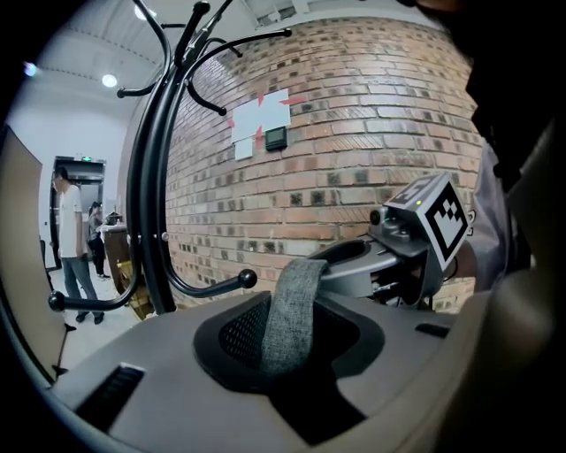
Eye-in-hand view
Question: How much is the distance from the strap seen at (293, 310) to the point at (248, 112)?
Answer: 28.8 inches

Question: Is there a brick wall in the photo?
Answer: Yes, there is a brick wall behind the coat rack.

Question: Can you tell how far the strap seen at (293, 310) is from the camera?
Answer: 3.6 inches

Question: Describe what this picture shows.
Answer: A wide-angle view from a gripper shows a grey fabric strap up close, with a black coat rack, a brick wall and people standing in the background.

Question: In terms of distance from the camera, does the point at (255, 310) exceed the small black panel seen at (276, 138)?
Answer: No

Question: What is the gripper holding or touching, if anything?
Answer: A grey fabric strap

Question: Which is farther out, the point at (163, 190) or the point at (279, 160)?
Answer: The point at (279, 160)

